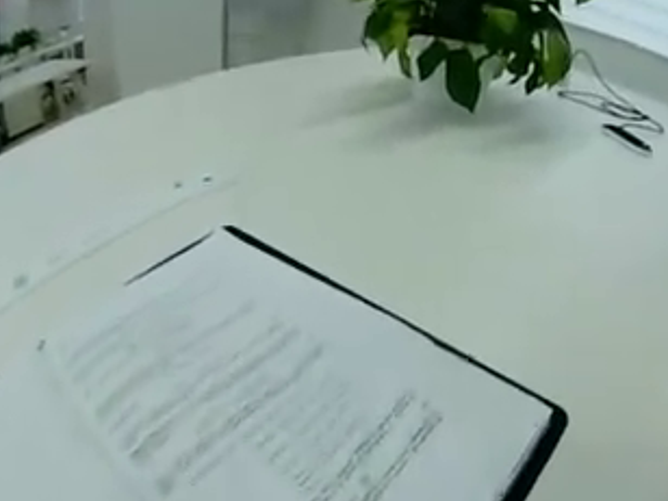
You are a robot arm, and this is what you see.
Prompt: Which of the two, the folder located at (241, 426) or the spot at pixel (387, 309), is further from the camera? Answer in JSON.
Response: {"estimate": "spot at pixel (387, 309)"}

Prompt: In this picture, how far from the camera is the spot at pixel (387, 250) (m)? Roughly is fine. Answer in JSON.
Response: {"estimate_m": 0.38}

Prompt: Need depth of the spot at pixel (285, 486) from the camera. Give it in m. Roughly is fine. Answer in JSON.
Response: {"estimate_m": 0.20}

